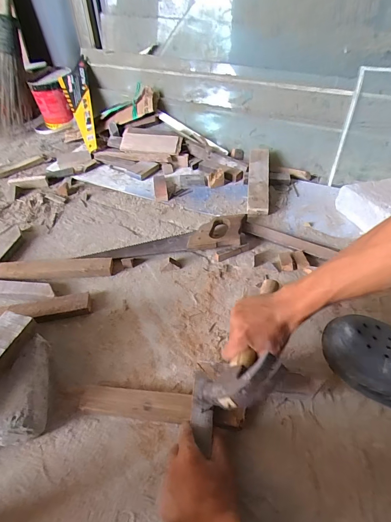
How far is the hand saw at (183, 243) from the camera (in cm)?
71.7
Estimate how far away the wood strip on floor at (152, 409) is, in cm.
47.7
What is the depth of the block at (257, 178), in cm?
82.3
